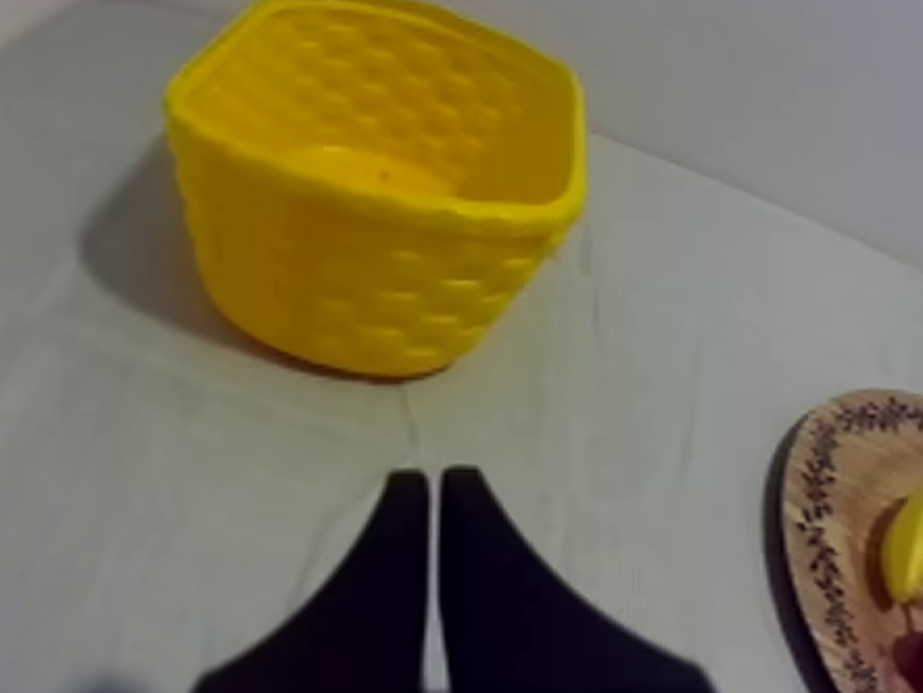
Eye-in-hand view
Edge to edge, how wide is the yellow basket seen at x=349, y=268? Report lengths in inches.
It's about 7.1 in across.
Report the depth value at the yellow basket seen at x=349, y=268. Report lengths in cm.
Depth: 32.8 cm.
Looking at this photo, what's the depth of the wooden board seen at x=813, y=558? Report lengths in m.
Estimated at 0.362 m.
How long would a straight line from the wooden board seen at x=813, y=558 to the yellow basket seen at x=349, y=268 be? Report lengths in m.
Straight line: 0.267 m.
